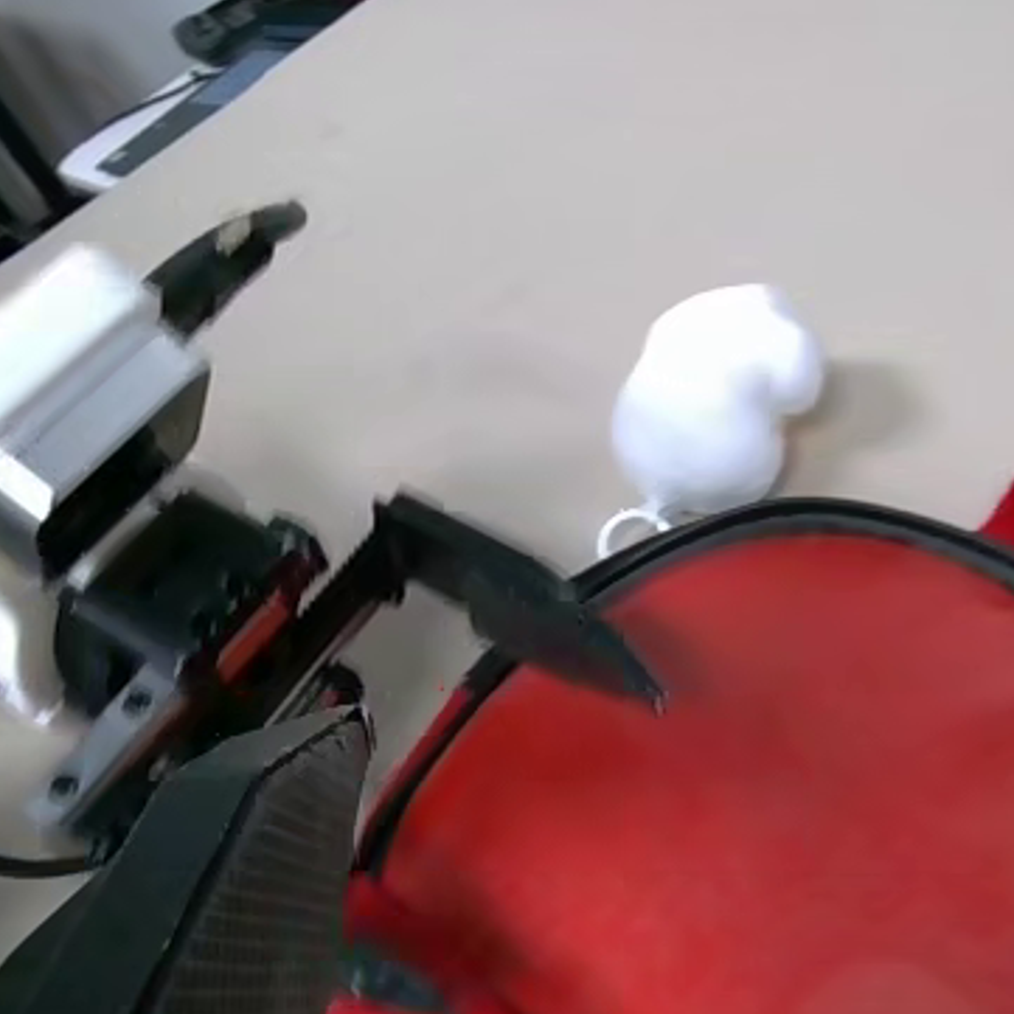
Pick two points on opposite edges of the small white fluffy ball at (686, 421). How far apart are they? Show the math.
True size: about 5.0 cm
Opposite edges: (620, 389), (781, 469)
Apparent size = sqrt((781 - 620)^2 + (469 - 389)^2) = 180 px
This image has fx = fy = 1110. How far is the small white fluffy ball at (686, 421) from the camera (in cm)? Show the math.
Depth = focal length * true size / apparent size = 1110 * 5.0 / 180 = 30.8 cm
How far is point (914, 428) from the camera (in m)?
0.306
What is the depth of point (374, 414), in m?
0.382
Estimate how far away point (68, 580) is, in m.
0.207
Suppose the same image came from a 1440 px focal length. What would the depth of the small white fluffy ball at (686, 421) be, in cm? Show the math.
Depth = focal length * true size / apparent size = 1440 * 5.0 / 180 = 40.0 cm
